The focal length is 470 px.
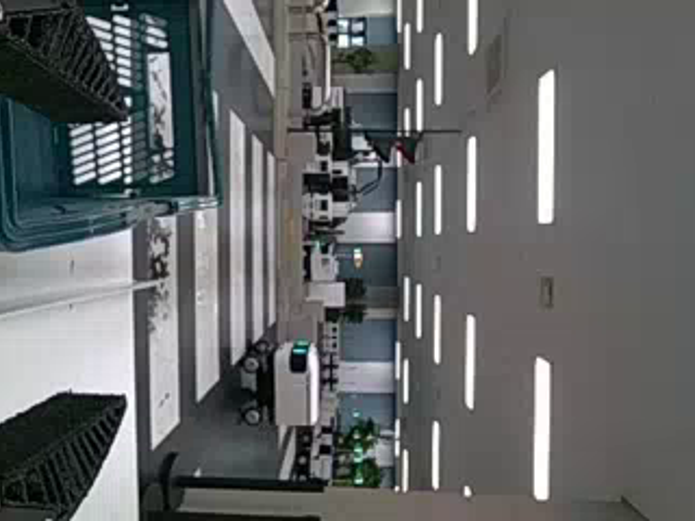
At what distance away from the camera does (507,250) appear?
5128 mm

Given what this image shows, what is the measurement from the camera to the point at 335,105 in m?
9.19

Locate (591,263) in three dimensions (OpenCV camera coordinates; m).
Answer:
(1.672, 0.022, 3.413)

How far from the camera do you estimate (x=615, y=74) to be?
314.1 centimetres

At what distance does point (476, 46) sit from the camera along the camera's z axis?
20.410 feet

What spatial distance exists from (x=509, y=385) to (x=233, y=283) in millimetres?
3035

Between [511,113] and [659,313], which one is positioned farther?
[511,113]

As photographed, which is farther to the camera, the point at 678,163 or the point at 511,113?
the point at 511,113

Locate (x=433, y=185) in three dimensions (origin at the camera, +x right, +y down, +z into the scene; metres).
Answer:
(1.608, -1.436, 9.197)

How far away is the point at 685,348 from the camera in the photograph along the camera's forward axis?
251.6cm

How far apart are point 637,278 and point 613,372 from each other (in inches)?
25.63

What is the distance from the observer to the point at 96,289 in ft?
1.61

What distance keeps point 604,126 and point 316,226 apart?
23.414 feet

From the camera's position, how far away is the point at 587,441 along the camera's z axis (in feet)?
11.27

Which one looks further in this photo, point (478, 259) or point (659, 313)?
point (478, 259)

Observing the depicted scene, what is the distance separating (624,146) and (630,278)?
32.08 inches

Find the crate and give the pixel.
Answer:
(92,218)

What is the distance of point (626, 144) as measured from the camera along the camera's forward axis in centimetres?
302.5
